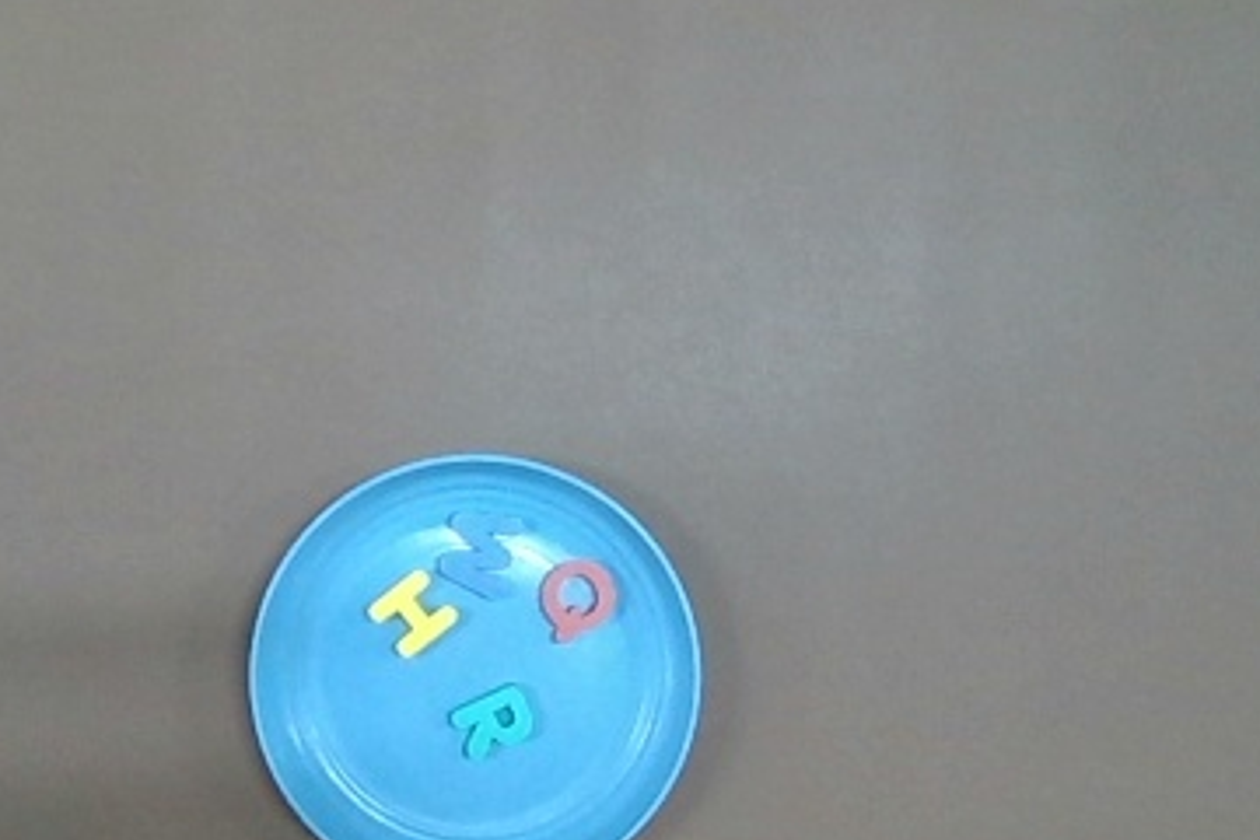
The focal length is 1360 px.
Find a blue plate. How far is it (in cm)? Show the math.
Pixel: (474, 645)
Edges: (250, 677), (698, 677)
Size in the image = 698 - 250 = 448 px
Physical size: about 19.7 cm
Depth = focal length * physical size / size in the image = 1360 * 19.7 / 448 = 59.8 cm
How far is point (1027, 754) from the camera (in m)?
0.62
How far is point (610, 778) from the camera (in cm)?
61.0
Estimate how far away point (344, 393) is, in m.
0.61
